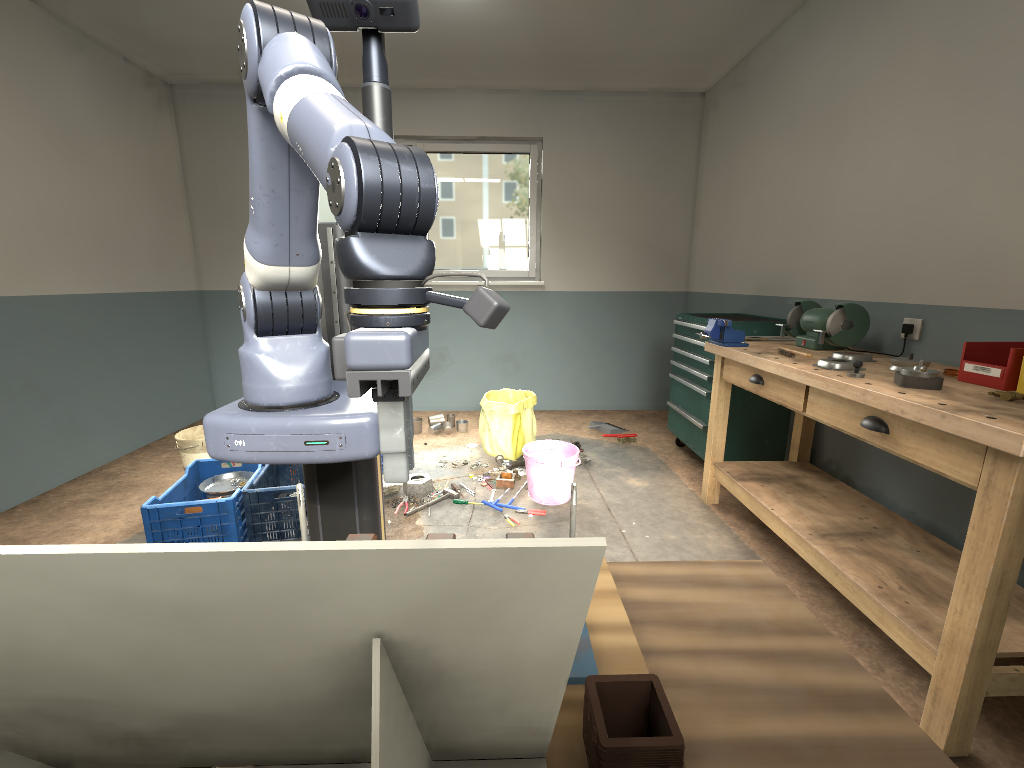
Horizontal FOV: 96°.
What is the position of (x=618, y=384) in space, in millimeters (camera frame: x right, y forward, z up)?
(995, 4270, -5)

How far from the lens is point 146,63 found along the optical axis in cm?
327.7

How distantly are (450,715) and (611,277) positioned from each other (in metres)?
4.059

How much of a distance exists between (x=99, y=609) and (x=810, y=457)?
295.7 cm

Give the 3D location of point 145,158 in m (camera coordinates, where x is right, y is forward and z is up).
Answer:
(-2.701, 3.367, 1.662)

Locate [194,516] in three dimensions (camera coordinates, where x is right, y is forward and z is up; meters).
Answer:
(-1.358, 1.955, -0.567)

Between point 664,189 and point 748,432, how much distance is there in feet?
7.541

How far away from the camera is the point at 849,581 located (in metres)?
1.507

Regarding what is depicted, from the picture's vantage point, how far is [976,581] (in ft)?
3.556

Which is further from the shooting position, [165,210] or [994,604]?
[165,210]

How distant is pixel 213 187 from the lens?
3794 millimetres

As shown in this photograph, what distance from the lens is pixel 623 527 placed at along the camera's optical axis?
7.409ft

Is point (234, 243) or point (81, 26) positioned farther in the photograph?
point (234, 243)

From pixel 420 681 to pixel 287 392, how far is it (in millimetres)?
626

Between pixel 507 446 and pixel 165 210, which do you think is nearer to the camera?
pixel 507 446

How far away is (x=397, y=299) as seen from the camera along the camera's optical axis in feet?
1.119

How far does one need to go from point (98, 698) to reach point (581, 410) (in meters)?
4.168

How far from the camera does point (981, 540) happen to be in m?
1.072

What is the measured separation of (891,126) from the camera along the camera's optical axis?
198.0 centimetres

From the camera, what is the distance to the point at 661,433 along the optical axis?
3664 mm

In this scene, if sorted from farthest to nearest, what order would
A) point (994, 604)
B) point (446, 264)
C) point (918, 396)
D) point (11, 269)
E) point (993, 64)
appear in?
point (446, 264) > point (11, 269) > point (993, 64) > point (918, 396) > point (994, 604)

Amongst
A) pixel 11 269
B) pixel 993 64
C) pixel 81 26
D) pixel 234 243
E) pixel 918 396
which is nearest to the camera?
pixel 918 396

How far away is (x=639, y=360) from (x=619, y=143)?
6.095ft
